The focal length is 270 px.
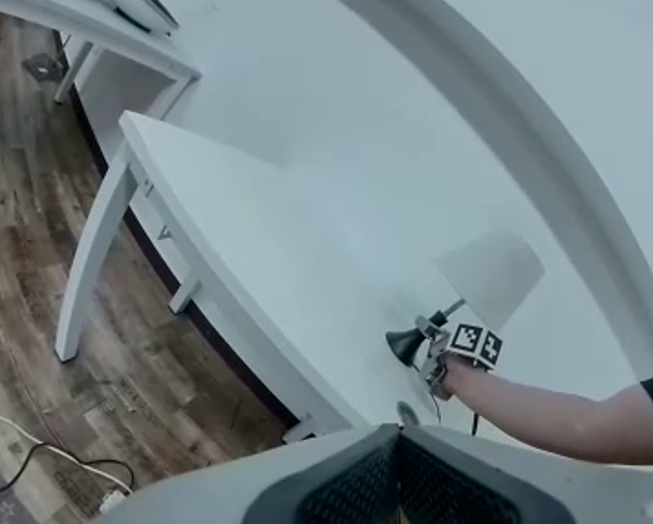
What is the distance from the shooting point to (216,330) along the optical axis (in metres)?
1.141

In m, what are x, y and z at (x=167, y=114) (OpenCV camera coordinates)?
(-0.714, -0.639, 1.129)

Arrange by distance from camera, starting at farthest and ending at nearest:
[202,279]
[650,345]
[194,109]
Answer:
[194,109] > [650,345] > [202,279]

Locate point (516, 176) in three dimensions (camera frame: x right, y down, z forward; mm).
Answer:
(576, -284, 720)

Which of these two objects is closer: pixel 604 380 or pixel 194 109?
pixel 604 380

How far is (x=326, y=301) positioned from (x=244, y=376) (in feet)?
2.639

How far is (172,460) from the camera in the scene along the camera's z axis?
28.00 inches

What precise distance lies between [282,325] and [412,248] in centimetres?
59.4

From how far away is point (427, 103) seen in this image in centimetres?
79.6

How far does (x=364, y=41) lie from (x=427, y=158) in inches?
19.16

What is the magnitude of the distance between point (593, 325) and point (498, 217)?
52.9cm

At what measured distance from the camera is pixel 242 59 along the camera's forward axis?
994 millimetres

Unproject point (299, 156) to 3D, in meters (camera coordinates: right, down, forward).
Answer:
(-0.101, -0.359, 0.951)

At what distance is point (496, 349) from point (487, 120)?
2.364 feet

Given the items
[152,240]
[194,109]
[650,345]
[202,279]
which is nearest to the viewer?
[202,279]

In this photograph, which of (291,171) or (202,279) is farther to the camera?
(291,171)

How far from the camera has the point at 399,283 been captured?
2.879ft

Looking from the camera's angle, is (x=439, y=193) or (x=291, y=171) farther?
(x=291, y=171)

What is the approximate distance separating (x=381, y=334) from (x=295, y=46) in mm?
1040

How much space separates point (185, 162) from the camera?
0.480 meters

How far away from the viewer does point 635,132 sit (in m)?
0.455

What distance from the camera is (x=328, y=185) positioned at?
36.47 inches

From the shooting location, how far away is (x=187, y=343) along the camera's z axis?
3.553 feet
